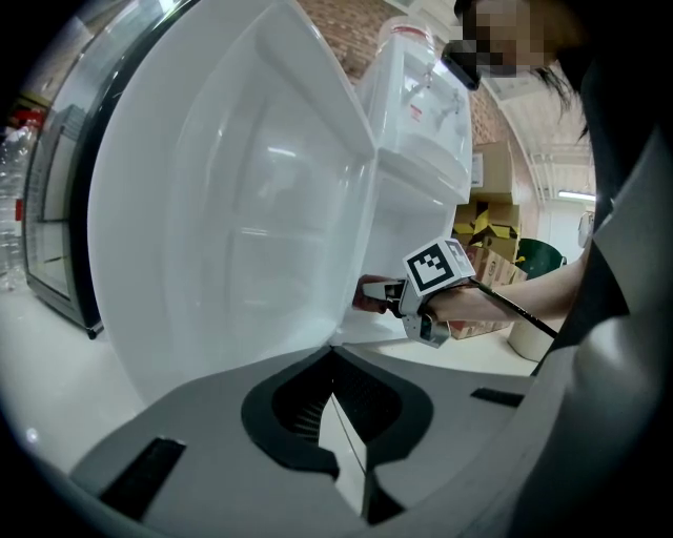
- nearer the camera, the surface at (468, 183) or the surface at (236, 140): the surface at (236, 140)
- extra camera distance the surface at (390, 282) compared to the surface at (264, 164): 14.9 cm
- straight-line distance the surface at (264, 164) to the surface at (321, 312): 23.7 cm
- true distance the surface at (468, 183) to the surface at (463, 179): 3.4 cm
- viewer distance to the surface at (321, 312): 27.7 cm
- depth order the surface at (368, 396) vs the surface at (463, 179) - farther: the surface at (463, 179)
